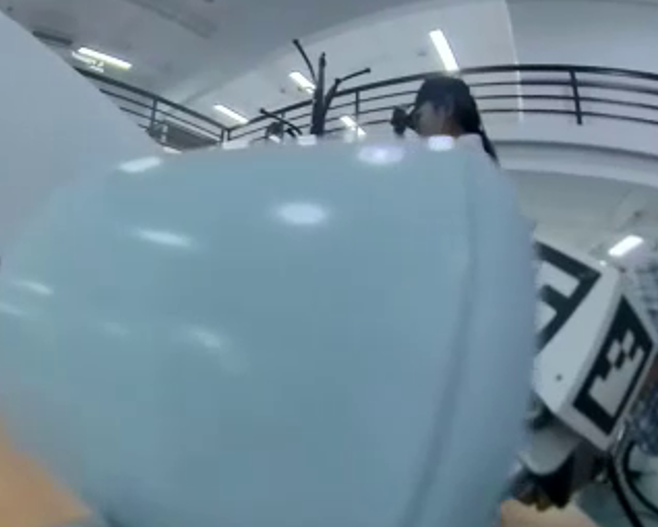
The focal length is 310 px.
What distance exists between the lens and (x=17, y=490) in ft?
0.34

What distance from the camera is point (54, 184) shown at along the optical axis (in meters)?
1.88

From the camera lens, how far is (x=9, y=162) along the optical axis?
1.54 m

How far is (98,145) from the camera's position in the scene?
2223mm

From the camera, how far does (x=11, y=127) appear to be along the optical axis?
1.54 meters

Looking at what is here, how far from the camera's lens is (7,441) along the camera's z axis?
145 millimetres

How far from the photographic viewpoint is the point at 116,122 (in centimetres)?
238.0

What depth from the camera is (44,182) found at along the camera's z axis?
179.9 centimetres
